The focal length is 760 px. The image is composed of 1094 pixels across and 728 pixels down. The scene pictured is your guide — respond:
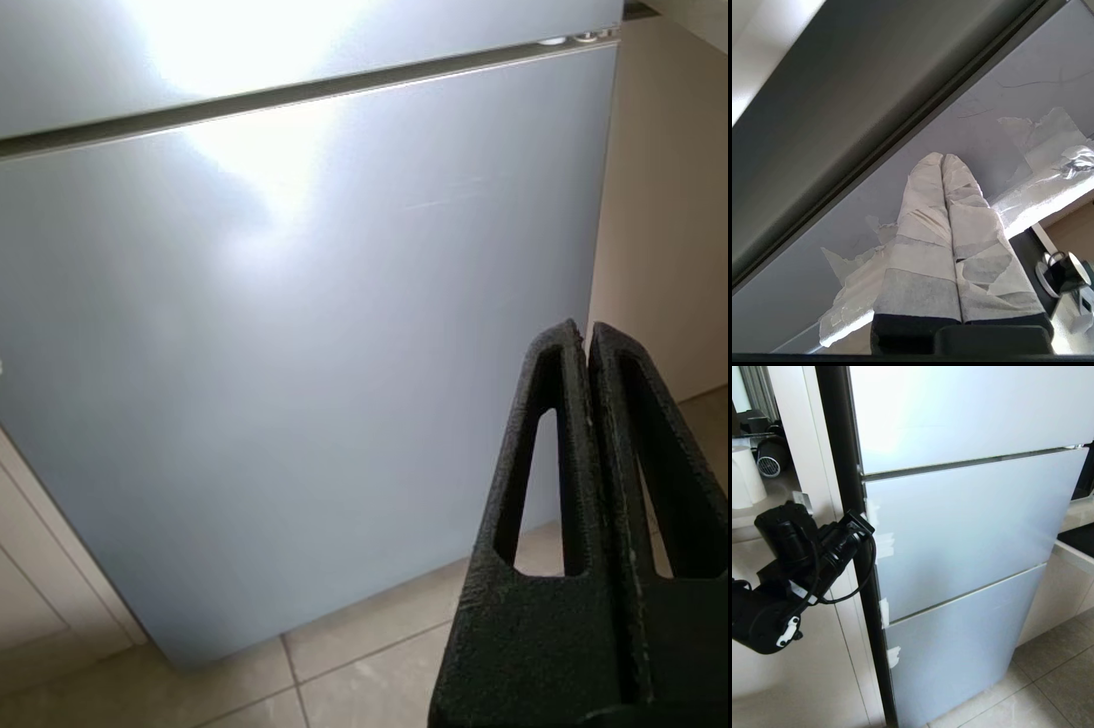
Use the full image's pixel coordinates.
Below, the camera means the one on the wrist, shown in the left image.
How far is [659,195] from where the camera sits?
0.873 m

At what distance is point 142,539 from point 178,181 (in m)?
0.425

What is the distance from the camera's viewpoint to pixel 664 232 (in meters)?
0.915

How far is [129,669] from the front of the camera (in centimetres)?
112.7

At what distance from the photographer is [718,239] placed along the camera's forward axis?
95.3 centimetres

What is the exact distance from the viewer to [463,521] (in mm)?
1044

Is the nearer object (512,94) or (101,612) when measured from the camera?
(512,94)

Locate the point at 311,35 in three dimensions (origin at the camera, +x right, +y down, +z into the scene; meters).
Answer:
(-0.035, -0.244, 0.588)

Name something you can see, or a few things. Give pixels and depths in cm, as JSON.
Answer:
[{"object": "bottom panel", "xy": [261, 357], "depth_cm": 76.7}]

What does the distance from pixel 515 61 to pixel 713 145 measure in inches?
13.64

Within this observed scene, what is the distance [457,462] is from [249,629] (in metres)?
0.364

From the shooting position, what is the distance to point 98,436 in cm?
77.4

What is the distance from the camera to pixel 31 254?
642 millimetres

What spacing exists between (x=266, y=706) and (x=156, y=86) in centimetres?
80.1

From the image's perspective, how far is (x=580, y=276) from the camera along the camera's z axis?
0.821m

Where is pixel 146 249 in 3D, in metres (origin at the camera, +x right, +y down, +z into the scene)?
(-0.169, -0.093, 0.663)

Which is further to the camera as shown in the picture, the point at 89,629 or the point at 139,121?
the point at 89,629

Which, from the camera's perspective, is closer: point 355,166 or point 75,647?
point 355,166
